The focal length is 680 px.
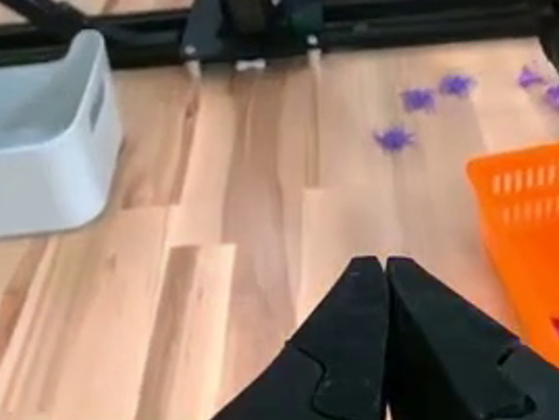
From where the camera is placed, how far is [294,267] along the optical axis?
0.431 meters

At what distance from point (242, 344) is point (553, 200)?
0.693 ft

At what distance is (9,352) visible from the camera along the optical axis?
0.415 m

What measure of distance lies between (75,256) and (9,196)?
0.058 meters

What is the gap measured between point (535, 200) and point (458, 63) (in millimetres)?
193

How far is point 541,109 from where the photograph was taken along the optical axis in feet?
1.659

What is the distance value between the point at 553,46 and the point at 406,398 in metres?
0.362

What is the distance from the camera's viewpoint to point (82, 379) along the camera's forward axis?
0.395m

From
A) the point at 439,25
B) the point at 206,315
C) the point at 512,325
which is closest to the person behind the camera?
the point at 512,325

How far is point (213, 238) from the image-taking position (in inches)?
18.04

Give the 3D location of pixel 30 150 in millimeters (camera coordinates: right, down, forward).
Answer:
(-150, -37, 417)

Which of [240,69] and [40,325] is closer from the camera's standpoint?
[40,325]

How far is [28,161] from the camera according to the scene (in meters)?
0.422

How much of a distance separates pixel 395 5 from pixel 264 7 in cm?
12.8

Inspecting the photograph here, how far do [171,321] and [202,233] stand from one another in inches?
2.80

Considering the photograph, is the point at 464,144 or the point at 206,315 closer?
the point at 206,315

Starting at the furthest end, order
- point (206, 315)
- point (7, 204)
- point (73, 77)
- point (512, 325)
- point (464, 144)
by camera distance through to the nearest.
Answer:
point (73, 77) > point (464, 144) > point (7, 204) > point (206, 315) > point (512, 325)

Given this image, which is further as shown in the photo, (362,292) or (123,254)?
(123,254)

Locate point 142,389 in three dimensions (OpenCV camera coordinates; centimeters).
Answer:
(-7.5, 9.9, 38.4)

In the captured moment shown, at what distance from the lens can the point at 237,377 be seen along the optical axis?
38.1 centimetres

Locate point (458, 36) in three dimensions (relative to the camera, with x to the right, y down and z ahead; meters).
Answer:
(0.160, -0.155, 0.582)

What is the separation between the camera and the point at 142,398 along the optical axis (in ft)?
1.249

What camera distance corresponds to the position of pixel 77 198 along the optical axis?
1.502 ft
